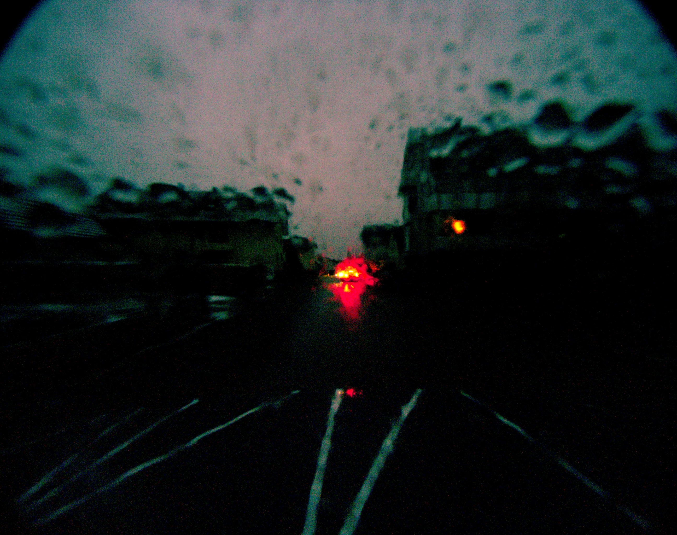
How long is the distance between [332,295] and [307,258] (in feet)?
129

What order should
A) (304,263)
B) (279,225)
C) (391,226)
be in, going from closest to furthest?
(279,225) < (391,226) < (304,263)

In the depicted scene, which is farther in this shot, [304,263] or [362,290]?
[304,263]

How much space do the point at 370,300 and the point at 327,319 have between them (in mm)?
4685

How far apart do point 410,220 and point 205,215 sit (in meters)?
20.0

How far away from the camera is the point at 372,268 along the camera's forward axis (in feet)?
126

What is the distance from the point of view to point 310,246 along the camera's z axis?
175 feet

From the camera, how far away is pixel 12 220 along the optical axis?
45.3 ft

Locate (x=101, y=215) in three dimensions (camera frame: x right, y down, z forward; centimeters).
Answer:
(-2205, -503, 2199)

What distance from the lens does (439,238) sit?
16.0m

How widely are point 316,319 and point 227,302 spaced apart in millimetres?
4944

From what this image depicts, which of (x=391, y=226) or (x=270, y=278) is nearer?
(x=270, y=278)

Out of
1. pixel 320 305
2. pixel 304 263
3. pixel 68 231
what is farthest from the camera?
pixel 304 263

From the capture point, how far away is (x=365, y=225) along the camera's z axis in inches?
1880

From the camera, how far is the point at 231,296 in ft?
38.8

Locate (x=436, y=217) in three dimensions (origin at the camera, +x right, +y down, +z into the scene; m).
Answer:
(6.94, -3.76, 17.15)

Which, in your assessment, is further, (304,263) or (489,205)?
(304,263)

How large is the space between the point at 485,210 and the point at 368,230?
1200 inches

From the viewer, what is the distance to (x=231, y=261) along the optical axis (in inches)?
933

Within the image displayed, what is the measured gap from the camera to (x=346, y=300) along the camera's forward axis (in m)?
12.4

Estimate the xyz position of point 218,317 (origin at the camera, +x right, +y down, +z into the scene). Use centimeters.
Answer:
(-383, 150, 751)

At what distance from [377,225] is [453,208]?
31.6m

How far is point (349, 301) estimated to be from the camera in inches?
477
